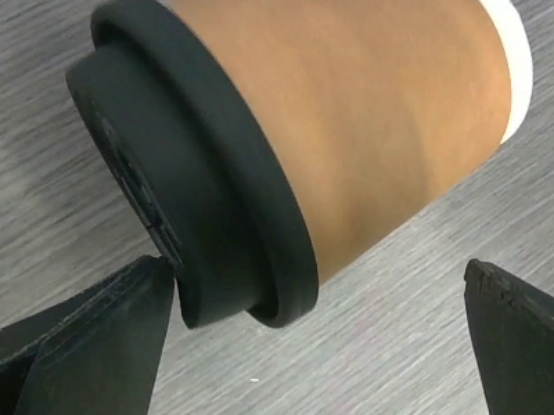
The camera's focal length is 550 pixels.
* **3D dist the spot at pixel column 222, row 357 to the spot at pixel column 355, row 340:** 5.2 centimetres
* **closer to camera (the spot at pixel column 270, row 109 vs the spot at pixel column 522, row 38):** the spot at pixel column 270, row 109
* **range the spot at pixel column 129, row 141 to the spot at pixel column 463, row 43:** 8.1 centimetres
* **the spot at pixel column 349, row 358 distance from lens:** 21.5 centimetres
* **the spot at pixel column 463, row 43 depth estimate:** 12.8 centimetres
* **the spot at pixel column 349, row 358–the spot at pixel column 522, row 38 distance:** 13.5 centimetres
* **camera depth of the spot at pixel column 222, row 357:** 20.0 centimetres
